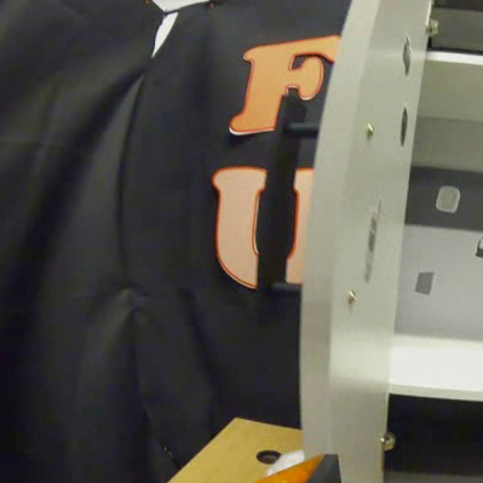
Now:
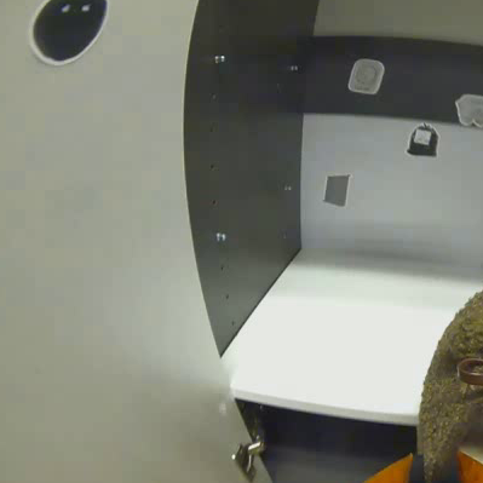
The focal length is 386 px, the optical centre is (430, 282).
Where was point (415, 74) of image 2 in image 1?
[479, 198]
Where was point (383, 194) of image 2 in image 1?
[457, 285]
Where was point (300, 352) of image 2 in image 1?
[419, 370]
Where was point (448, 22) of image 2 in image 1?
out of view
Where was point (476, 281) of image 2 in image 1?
out of view
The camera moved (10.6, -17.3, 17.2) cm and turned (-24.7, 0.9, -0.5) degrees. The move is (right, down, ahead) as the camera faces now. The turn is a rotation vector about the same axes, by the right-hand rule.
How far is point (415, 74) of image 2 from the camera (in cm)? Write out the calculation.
In image 1: (479, 198)
Lens distortion: too large to triangulate
Depth ≈ 40.5 cm
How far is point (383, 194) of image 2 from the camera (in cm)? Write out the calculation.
In image 1: (457, 285)
Lens distortion: too large to triangulate
Depth ≈ 49.7 cm
